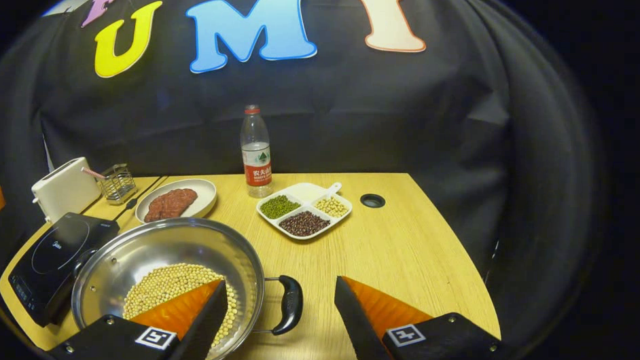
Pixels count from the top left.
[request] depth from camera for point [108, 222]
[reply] 27.2 cm
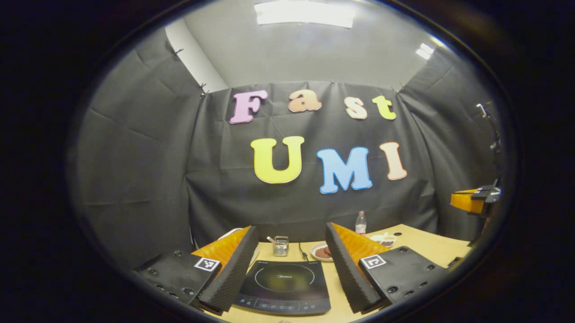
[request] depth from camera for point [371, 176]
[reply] 88.6 cm
